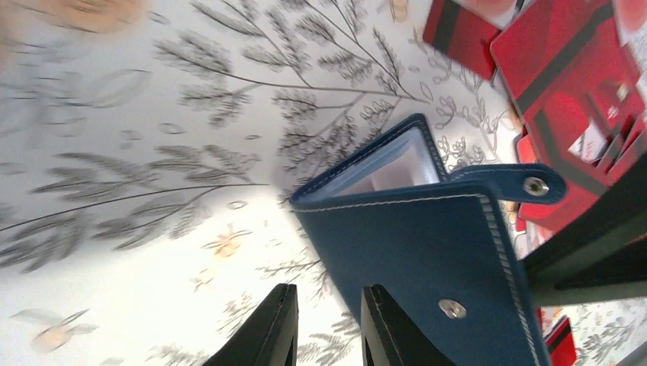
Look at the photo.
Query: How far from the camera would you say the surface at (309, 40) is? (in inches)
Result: 5.3 in.
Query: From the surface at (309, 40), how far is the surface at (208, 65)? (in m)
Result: 0.042 m.
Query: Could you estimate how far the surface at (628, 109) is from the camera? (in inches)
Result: 9.7 in.
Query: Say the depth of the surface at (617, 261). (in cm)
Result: 10.9 cm.
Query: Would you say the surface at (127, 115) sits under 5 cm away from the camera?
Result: Nope.
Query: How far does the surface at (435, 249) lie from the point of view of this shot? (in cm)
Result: 10.5 cm.
